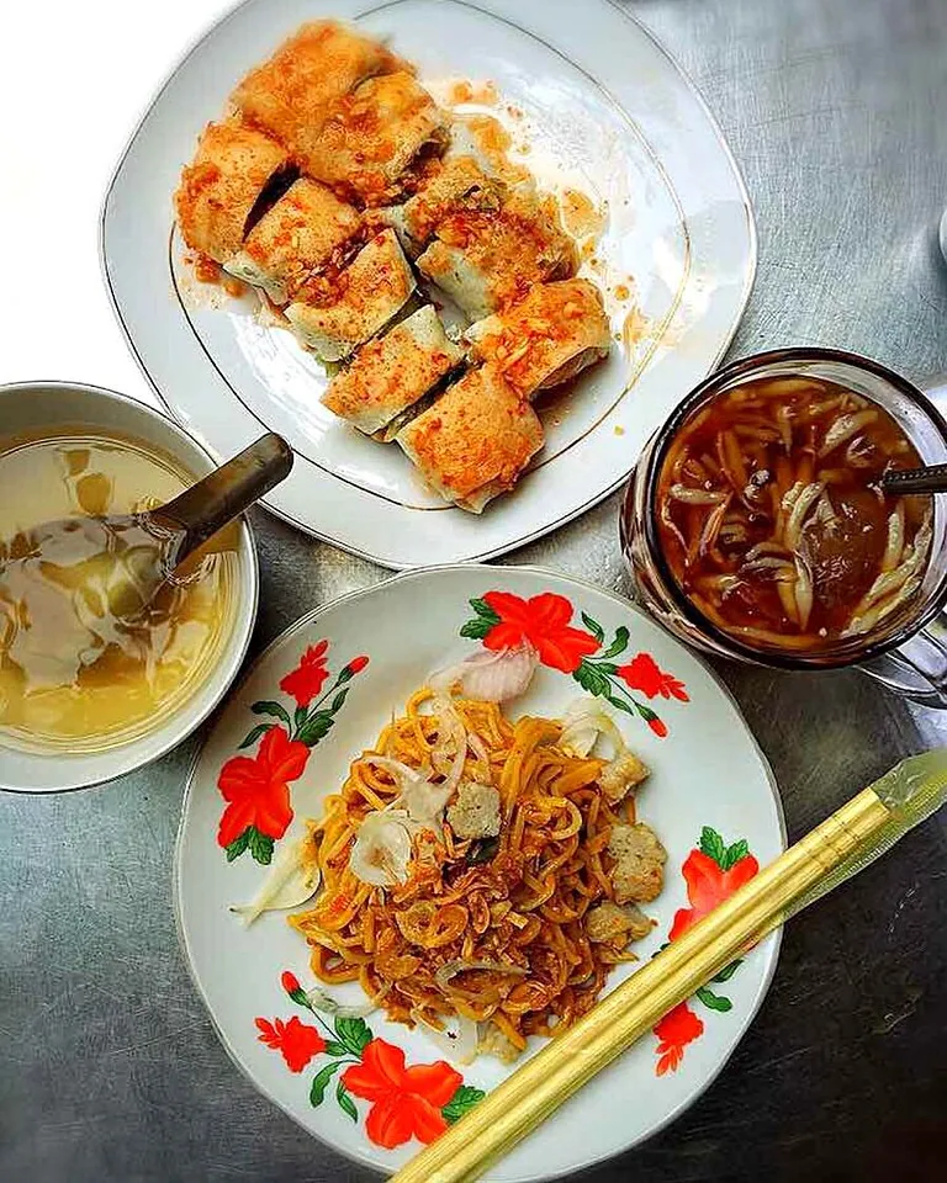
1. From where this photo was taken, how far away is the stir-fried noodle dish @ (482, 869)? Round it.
22 inches
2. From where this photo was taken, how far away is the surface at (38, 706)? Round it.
21 inches
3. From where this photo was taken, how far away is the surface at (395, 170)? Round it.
23 inches
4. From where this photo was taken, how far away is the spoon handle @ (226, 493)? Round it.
20 inches
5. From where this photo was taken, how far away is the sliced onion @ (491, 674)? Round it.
23 inches
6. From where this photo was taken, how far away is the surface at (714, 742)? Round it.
22 inches
